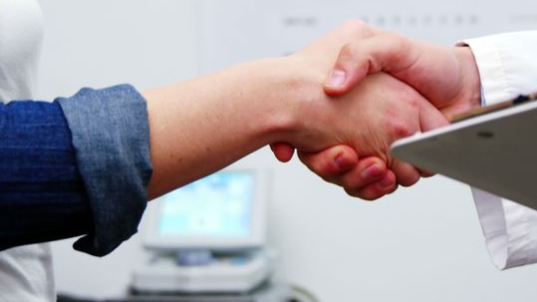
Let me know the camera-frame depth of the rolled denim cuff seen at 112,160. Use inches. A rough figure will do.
37
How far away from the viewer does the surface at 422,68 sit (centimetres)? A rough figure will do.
121
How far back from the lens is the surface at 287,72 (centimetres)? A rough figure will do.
113
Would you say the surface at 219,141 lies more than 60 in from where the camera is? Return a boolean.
False
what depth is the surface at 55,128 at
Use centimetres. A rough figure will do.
94
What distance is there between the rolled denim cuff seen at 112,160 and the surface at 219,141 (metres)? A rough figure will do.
0.12
